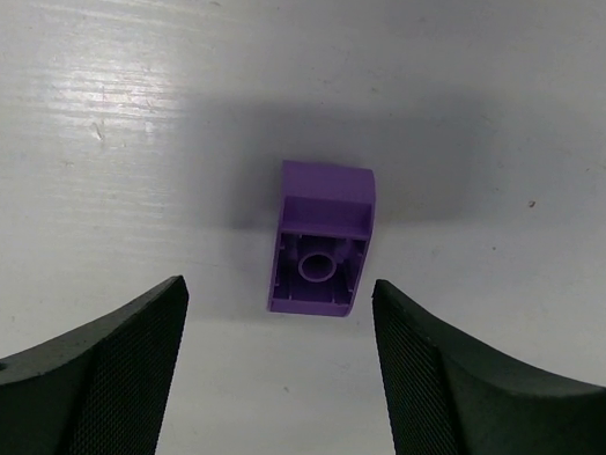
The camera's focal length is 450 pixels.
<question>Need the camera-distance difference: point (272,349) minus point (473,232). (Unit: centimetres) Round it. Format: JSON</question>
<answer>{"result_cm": 3}</answer>
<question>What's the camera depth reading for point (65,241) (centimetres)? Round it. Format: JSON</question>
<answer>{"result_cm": 17}</answer>
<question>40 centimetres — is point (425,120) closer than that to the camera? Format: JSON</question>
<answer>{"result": true}</answer>
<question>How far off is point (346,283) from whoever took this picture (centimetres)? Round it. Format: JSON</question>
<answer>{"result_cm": 17}</answer>
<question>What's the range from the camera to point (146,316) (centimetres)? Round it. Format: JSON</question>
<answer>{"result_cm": 11}</answer>
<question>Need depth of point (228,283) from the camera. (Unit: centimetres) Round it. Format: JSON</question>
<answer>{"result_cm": 19}</answer>
